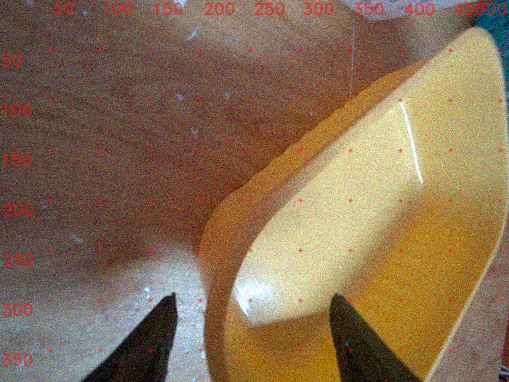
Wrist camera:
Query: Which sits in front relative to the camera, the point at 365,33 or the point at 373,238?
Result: The point at 365,33 is nearer the lens.
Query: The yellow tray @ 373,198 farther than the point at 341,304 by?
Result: Depth difference is 10.6 centimetres.
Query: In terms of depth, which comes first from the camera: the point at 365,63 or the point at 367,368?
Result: I'd say the point at 367,368.
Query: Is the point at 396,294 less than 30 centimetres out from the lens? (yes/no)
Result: yes
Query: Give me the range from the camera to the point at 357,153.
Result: Its depth is about 17.6 centimetres.
